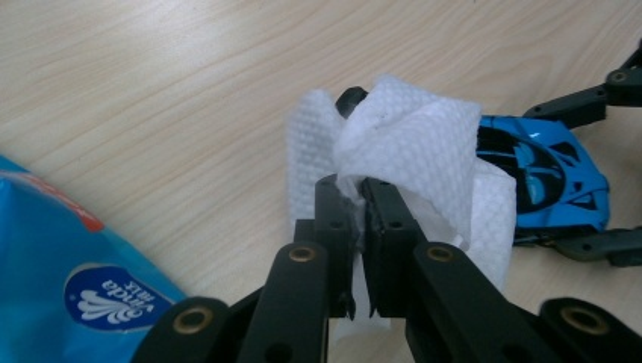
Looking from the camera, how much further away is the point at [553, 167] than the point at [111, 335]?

Around 6.4cm

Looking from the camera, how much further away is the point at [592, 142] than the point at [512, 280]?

Around 4.2cm

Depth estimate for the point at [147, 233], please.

Around 15.3cm

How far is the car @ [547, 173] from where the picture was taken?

Around 15.8cm

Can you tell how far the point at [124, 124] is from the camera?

Around 17.5cm

